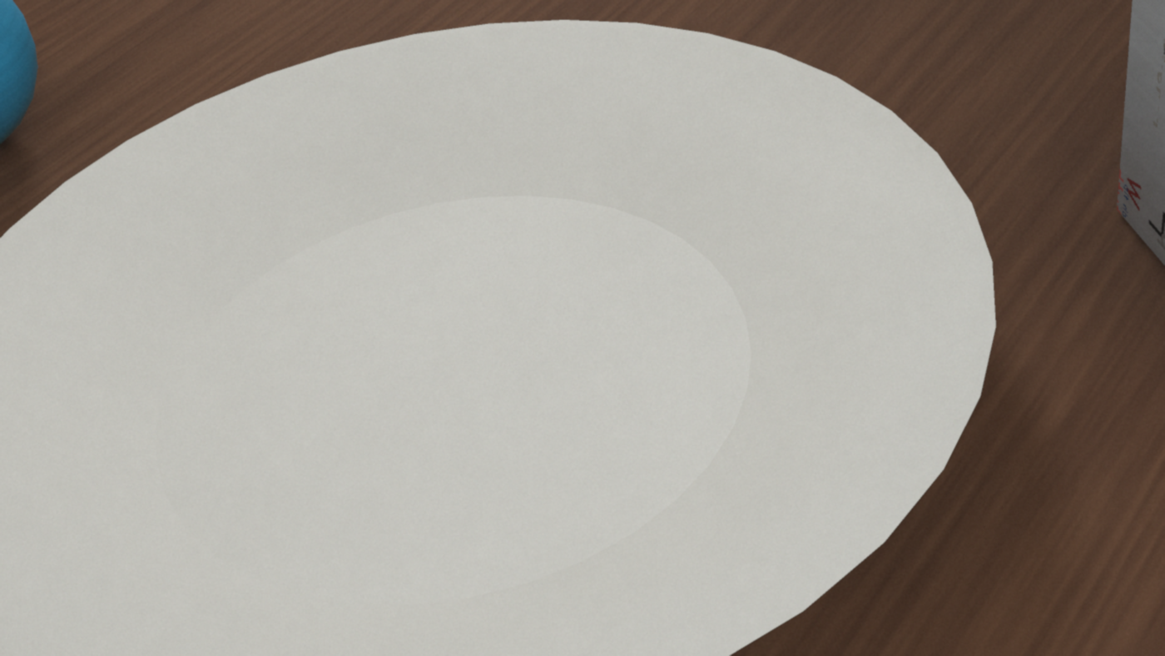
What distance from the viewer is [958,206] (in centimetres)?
28.0

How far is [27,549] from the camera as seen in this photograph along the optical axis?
0.26 metres

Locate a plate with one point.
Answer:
(481, 355)

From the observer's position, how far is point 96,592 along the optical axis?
0.25 metres

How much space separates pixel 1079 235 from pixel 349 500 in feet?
0.45

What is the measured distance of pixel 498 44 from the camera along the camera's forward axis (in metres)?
0.35

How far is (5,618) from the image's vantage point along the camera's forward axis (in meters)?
0.24

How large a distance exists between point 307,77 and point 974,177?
136 millimetres

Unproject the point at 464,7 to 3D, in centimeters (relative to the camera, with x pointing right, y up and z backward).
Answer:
(-2.8, 7.6, -39.9)

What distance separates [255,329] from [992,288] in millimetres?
132

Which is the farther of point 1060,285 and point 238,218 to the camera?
point 238,218

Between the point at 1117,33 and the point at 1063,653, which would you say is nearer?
the point at 1063,653

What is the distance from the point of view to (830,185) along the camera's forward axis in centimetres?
30.0

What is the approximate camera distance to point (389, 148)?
33.7cm

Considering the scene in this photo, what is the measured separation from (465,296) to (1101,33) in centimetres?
14.8

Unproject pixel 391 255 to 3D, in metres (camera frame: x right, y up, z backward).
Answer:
(-0.036, 0.014, -0.320)

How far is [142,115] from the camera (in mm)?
381

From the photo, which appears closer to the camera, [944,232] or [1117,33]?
[944,232]
